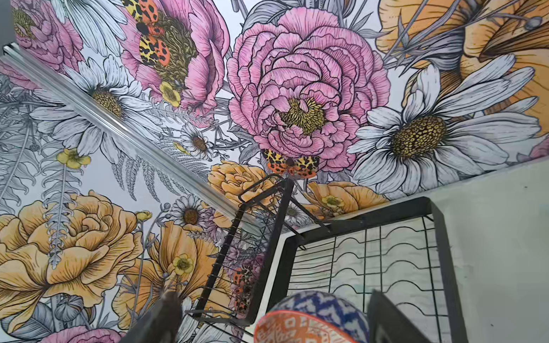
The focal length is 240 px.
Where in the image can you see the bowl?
(314, 326)

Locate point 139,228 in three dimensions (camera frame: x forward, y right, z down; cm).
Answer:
(69.3, -39.5, 15.5)

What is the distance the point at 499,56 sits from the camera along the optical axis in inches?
13.30

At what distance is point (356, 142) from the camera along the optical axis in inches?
20.58

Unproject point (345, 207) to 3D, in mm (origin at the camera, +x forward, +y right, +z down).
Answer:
(696, 206, 98)

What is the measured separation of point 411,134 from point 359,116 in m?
0.104

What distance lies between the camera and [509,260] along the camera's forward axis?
0.360 meters

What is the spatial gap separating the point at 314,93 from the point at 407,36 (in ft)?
0.572

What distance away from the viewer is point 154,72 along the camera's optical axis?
0.560 metres

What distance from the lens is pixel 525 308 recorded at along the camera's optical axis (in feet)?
1.054

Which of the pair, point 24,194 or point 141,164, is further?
point 141,164

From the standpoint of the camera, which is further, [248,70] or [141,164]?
[141,164]

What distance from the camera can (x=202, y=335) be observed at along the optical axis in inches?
27.91

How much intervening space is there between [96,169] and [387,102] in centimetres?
76.2

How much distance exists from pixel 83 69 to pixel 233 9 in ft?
1.592

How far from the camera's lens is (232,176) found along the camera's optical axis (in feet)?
2.519

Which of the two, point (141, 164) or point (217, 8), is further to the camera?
point (141, 164)

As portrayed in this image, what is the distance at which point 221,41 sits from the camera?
1.494 feet
